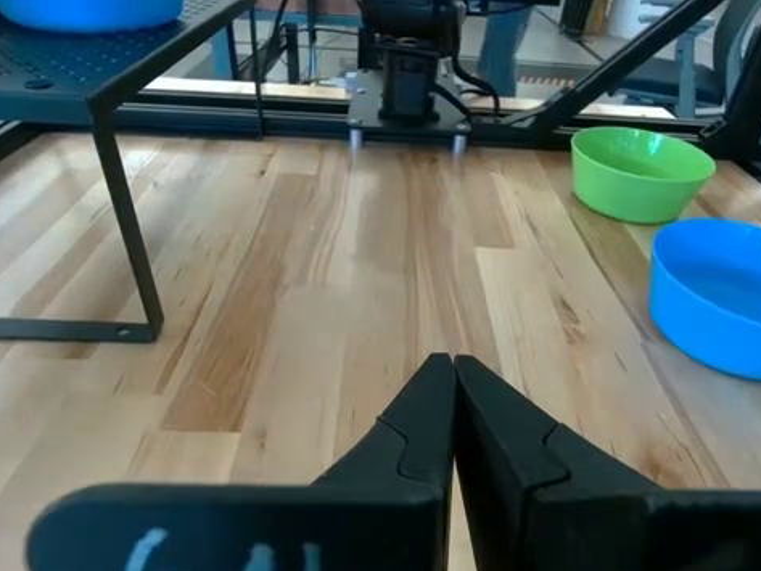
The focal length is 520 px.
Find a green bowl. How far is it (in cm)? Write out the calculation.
Position in the image: (618, 188)
Edges: (573, 163), (699, 188)
Span in pixels = √((699 − 573)² + (188 − 163)²) = 128 px
Real span ≈ 10.1 cm
Distance = focal length × real span ÷ span in pixels = 520 × 10.1 ÷ 128 = 41.0 cm
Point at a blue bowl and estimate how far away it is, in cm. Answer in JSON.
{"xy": [760, 304], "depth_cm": 34.7}
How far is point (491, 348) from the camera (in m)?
0.30
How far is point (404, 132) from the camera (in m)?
0.53
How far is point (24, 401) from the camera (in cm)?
25.0
